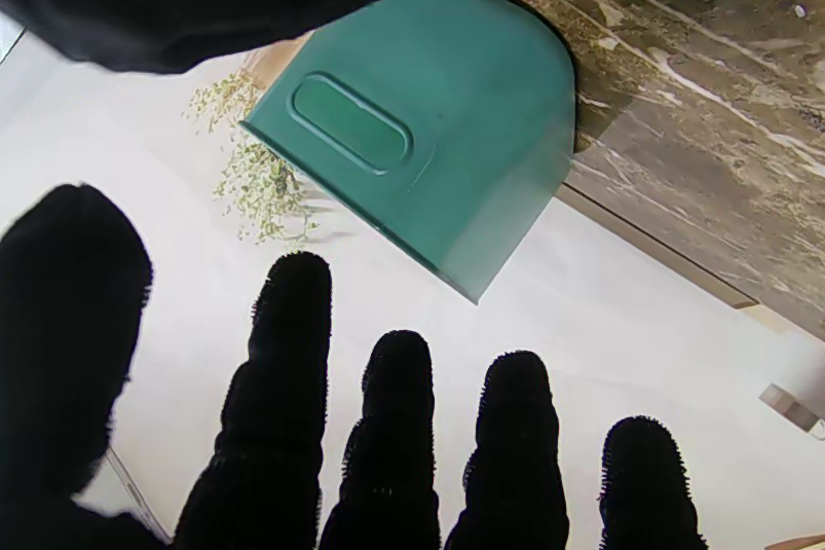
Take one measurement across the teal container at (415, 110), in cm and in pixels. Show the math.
Real size ~ 14.3 cm
Opposite edges: (358, 213), (518, 5)
Size in pixels = sqrt((518 - 358)**2 + (213 - 5)**2) = 262 px
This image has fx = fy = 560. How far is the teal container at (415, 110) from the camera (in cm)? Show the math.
Distance = focal length * real size / size in pixels = 560 * 14.3 / 262 = 30.6 cm
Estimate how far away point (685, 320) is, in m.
0.565
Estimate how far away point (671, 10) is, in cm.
23.1
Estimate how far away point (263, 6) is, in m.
0.149
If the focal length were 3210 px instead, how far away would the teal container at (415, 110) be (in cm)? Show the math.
Distance = focal length * real size / size in pixels = 3210 * 14.3 / 262 = 175.2 cm
